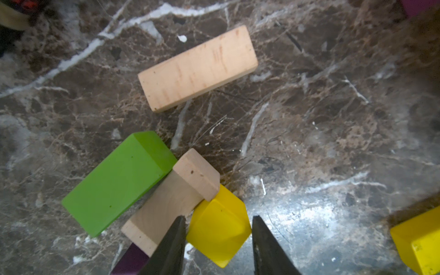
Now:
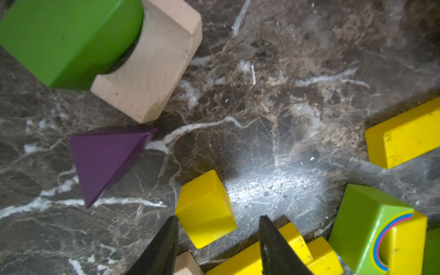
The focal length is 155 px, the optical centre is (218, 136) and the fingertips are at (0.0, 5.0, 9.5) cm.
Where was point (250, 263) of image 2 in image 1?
out of view
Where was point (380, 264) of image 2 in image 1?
out of view
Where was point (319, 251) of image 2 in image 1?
out of view
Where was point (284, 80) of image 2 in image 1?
[294, 188]
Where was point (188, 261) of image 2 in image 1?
out of view
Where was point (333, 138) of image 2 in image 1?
[353, 238]
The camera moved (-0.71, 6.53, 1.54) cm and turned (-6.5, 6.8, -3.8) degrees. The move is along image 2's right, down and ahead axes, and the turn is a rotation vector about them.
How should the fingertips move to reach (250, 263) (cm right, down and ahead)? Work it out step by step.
Same point in image 1: out of view, so can't triangulate
Depth by eye ≈ 12.5 cm
Right of the camera ≈ 2.6 cm
Down from the camera ≈ 9.7 cm
From the fingertips = (right, down, depth) - fingertips = (2.6, 9.7, 12.5) - (0.0, 5.0, 9.5) = (2.6, 4.7, 3.0) cm
Between the fingers? no
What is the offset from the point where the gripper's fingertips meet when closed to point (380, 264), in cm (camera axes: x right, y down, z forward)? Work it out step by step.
Same point in image 1: out of view, so can't triangulate
Depth by eye ≈ 11.8 cm
Right of the camera ≈ 12.4 cm
Down from the camera ≈ 9.2 cm
From the fingertips = (right, down, depth) - fingertips = (12.4, 9.2, 11.8) - (0.0, 5.0, 9.5) = (12.4, 4.2, 2.3) cm
Between the fingers? no
